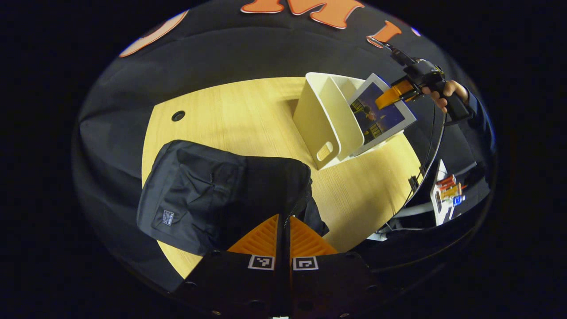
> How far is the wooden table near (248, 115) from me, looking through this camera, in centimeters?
45.6cm
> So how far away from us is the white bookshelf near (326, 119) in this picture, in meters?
0.296m
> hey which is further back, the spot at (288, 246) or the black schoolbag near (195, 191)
The black schoolbag near (195, 191)
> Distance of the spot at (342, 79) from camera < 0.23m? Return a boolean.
False
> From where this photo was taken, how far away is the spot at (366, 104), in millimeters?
295mm
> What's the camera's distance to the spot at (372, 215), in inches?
14.8in
